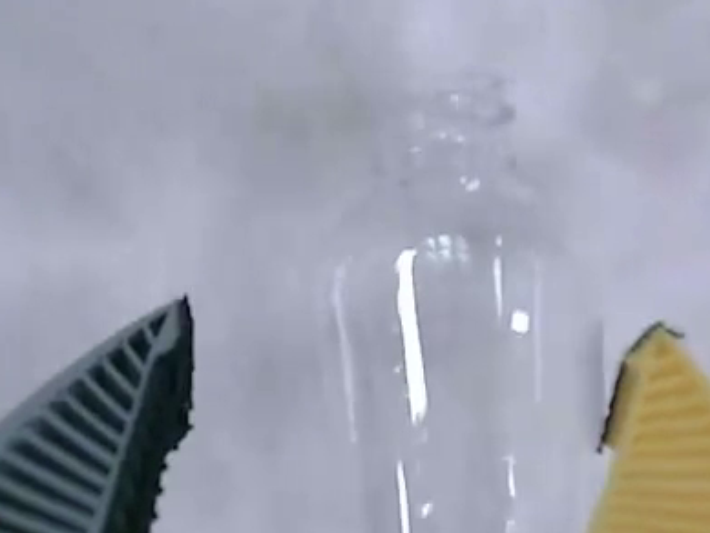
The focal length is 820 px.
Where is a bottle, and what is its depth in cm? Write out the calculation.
Pixel: (462, 307)
Edges: (341, 374), (600, 338)
Size in pixels = sqrt((600 - 341)^2 + (374 - 338)^2) = 261 px
Real size: about 4.6 cm
Distance from the camera = focal length * real size / size in pixels = 820 * 4.6 / 261 = 14.5 cm
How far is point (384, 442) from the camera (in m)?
0.15
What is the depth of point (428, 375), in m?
0.15
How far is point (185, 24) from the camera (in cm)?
13.4
